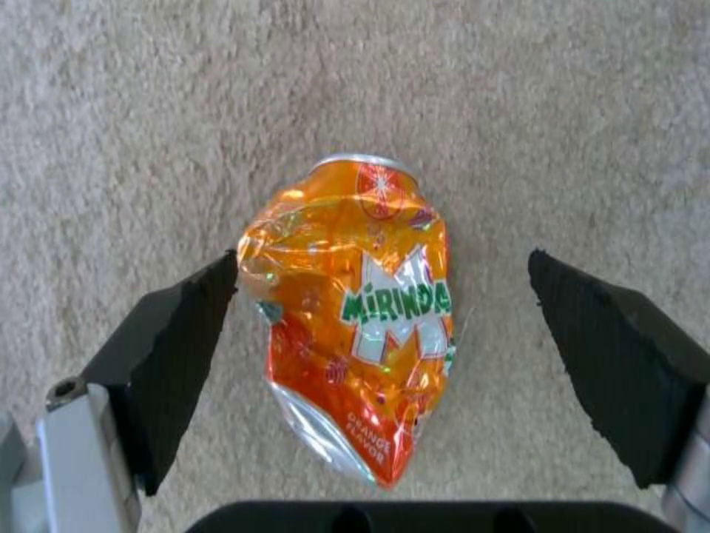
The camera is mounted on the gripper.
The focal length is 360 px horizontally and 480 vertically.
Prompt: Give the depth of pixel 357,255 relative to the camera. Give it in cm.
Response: It's 13.1 cm away.

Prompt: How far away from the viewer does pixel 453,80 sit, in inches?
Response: Roughly 6.6 in from the viewpoint.

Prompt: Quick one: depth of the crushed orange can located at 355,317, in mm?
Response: It's about 132 mm away.

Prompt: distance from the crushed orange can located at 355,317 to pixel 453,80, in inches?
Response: I get 3.9 in.

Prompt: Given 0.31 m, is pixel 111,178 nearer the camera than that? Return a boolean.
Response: True

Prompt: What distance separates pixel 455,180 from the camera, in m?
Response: Looks like 0.166 m.

